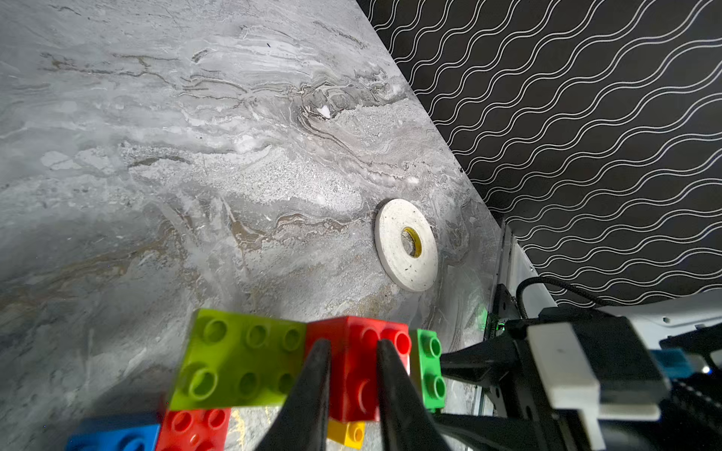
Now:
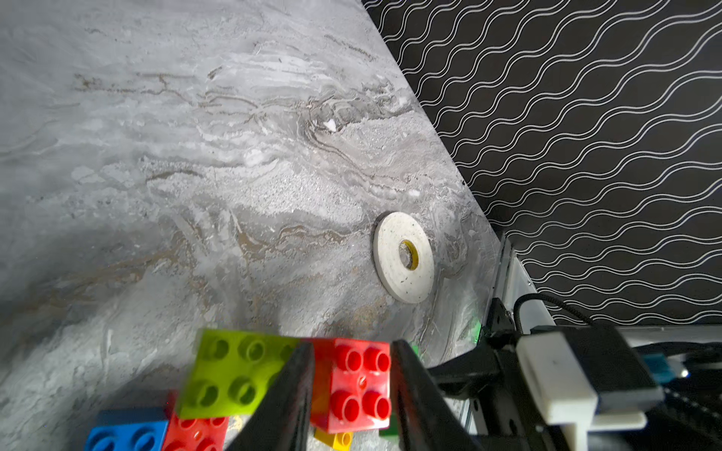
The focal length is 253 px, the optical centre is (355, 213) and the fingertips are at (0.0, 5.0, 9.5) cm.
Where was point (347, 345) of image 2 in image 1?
[361, 324]
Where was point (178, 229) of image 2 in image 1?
[165, 219]
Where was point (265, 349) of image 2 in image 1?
[268, 332]
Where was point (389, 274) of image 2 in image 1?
[393, 262]
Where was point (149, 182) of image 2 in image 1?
[132, 169]
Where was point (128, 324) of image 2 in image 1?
[112, 322]
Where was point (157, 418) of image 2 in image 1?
[147, 422]
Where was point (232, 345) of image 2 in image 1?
[230, 327]
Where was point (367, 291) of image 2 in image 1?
[371, 280]
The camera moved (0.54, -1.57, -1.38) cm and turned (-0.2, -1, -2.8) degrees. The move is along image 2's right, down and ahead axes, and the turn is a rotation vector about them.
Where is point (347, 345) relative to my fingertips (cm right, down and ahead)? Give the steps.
In image 1: (361, 324)
Lens distortion: small, but non-square pixels can throw off triangulation
Depth by eye ≈ 11.0 cm
Right of the camera ≈ -0.3 cm
Down from the camera ≈ 5.4 cm
From the fingertips = (right, down, depth) − fingertips = (-0.3, 5.4, 11.0) − (0.0, 5.0, 9.5) = (-0.3, 0.4, 1.5) cm
Would the fingertips close on that exact spot? maybe
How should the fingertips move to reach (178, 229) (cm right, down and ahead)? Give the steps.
In image 1: (165, 219)
Lens distortion: small
With the camera's turn undone = (165, 219) rotated by (0.2, 1, 2.8) degrees = (172, 209)
Shift in y = 209 − 229 = -20 px
Pixels from centre = 209 − 213 = -4 px
Depth = (focal length × move down − pixels from centre × move ahead) / shift = (253 × (-1.57) − (-4) × (-1.38)) / (-20) = (-397.21 − 5.52) / (-20) = -402.73 / (-20) = 20.1 cm
Right of the camera = (x − centre x) × depth / focal length = (178 − 355) × 20.1 / 253 = -14.1 cm
Down from the camera = (y − centre y) × depth / focal length = (229 − 213) × 20.1 / 253 = 1.3 cm
From the fingertips = (right, down, depth) − fingertips = (-14.1, 1.3, 20.1) − (0.0, 5.0, 9.5) = (-14.1, -3.7, 10.6) cm
Would the fingertips close on that exact spot? no
